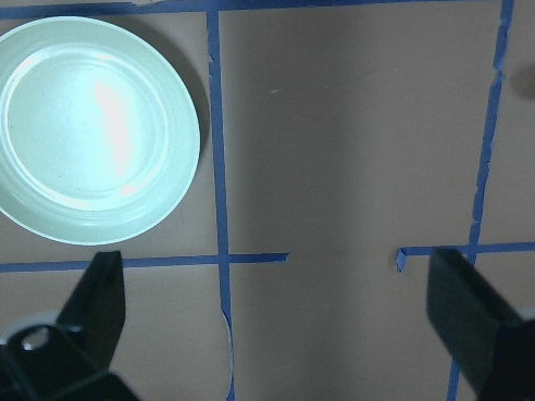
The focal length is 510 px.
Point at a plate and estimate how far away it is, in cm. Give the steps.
Pixel: (81, 135)
Edge pixels: (79, 17), (79, 243)
Size in the image = 243 - 17 = 226 px
True size ~ 19.6 cm
Distance from the camera = focal length * true size / size in the image = 510 * 19.6 / 226 = 44.2 cm
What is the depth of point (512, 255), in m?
0.49
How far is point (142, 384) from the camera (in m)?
0.54
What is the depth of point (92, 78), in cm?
41.9
